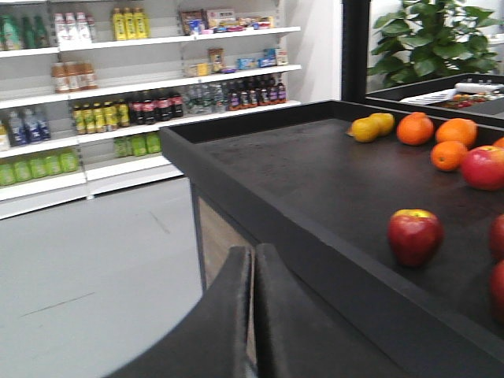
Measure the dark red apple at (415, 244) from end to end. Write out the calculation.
Real span ≈ 8.3 cm
Opposite edges: (415, 209), (415, 266)
Span in pixels = 266 - 209 = 57 px
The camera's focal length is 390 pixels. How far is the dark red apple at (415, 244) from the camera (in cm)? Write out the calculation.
Distance = focal length × real span / span in pixels = 390 × 8.3 / 57 = 56.8 cm
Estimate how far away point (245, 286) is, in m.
0.092
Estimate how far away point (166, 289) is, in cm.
168.2
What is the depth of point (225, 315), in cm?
7.8
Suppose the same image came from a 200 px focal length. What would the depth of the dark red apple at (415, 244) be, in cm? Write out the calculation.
Distance = focal length × real span / span in pixels = 200 × 8.3 / 57 = 29.1 cm
